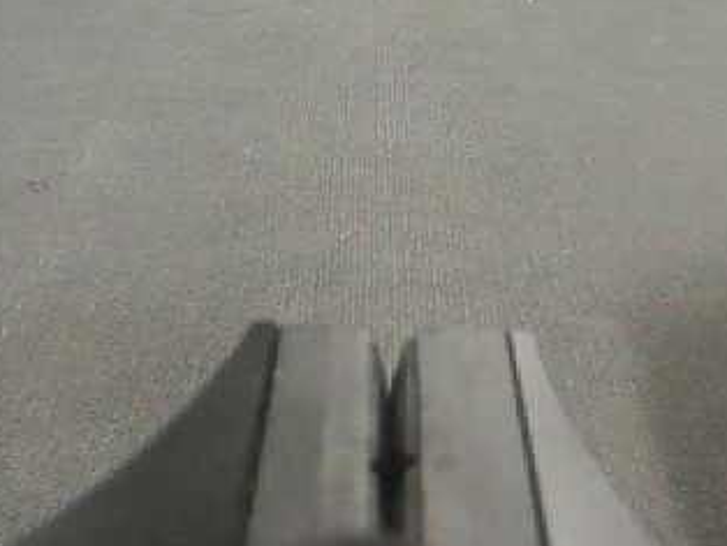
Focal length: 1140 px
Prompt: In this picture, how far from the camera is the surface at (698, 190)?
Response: 50.6 cm

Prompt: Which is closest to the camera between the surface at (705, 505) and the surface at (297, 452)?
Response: the surface at (297, 452)

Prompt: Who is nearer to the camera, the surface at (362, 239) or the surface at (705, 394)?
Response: the surface at (705, 394)

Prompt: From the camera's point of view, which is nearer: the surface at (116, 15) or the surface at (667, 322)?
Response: the surface at (667, 322)

